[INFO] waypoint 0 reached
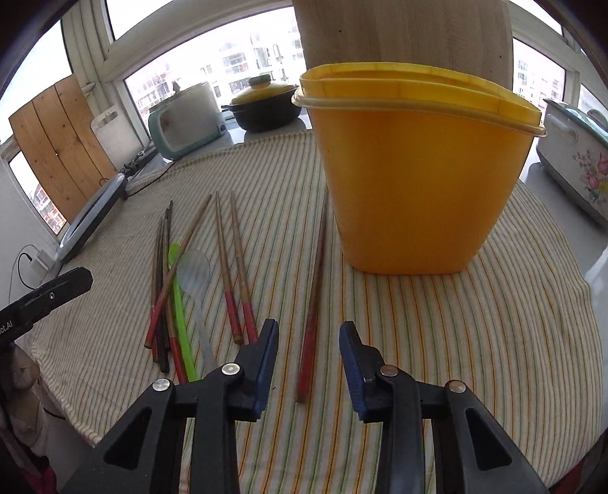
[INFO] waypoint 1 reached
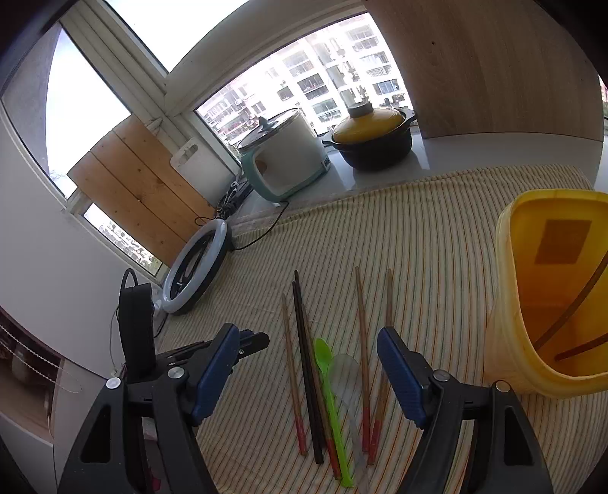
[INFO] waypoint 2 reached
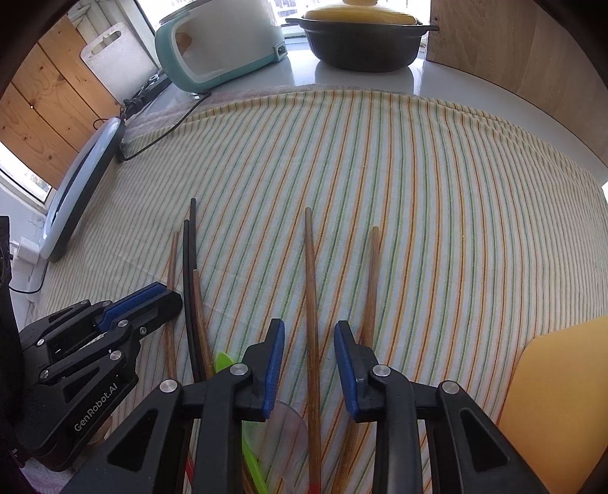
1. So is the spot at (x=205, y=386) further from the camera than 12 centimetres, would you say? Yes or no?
no
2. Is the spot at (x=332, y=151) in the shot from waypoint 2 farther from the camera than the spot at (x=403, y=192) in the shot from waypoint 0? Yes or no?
yes
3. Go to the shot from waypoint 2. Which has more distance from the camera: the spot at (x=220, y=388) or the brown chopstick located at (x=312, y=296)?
brown chopstick located at (x=312, y=296)
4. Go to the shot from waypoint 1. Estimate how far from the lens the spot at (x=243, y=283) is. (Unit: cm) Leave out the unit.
40
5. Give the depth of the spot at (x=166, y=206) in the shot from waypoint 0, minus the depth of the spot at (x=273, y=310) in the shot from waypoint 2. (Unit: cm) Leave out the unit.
19
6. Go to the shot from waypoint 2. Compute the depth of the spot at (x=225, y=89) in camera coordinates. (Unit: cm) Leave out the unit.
24
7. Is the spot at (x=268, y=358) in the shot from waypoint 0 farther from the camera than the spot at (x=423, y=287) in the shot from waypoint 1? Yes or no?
no
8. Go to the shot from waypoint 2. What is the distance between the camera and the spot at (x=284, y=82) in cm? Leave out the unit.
22
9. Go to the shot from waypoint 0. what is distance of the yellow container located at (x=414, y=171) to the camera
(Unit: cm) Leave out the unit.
10
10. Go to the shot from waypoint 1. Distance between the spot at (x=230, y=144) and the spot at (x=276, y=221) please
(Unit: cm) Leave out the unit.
44
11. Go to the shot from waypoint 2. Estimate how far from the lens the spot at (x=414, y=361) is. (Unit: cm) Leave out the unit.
11
